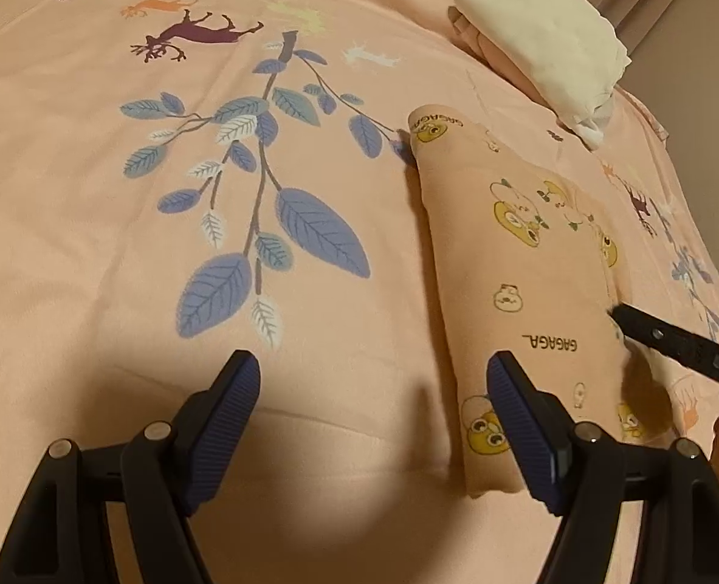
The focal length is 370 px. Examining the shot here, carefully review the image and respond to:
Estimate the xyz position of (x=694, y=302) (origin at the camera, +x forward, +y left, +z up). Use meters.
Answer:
(0.353, -0.450, -0.027)

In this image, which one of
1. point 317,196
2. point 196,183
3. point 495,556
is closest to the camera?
point 495,556

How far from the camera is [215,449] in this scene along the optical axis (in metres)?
0.076

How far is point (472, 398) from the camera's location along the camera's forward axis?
0.135m

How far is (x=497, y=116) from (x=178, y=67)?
302 mm

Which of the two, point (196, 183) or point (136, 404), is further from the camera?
point (196, 183)

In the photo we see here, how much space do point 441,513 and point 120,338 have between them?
13.1 centimetres

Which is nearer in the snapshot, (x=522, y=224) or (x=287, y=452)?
(x=287, y=452)

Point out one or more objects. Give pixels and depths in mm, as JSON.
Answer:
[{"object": "garment", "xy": [522, 288], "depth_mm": 157}, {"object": "bedspread", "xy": [73, 227], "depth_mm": 118}]

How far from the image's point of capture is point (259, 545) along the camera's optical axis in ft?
0.314

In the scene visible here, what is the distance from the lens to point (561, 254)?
0.186m

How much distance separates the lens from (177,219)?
0.142 meters

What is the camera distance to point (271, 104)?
0.204 metres

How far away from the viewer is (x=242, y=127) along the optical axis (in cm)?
18.4

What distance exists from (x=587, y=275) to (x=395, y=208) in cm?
12.3

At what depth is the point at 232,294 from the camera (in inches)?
5.40

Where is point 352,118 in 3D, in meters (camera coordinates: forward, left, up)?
(0.228, 0.005, 0.114)

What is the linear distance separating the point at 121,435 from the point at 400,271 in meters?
0.136
